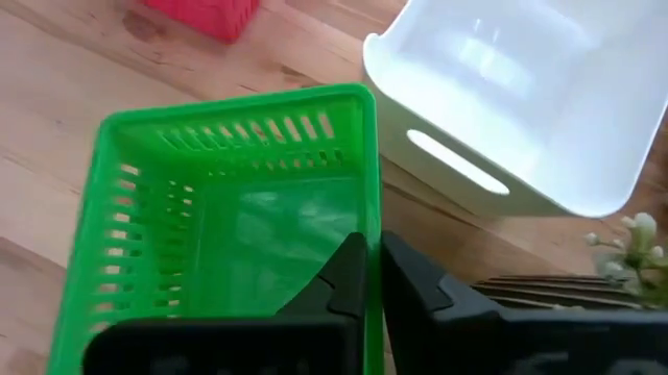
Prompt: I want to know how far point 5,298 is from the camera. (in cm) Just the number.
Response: 19.0

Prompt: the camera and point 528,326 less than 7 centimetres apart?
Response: Yes

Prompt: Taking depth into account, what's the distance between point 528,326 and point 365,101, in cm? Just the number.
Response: 9.0

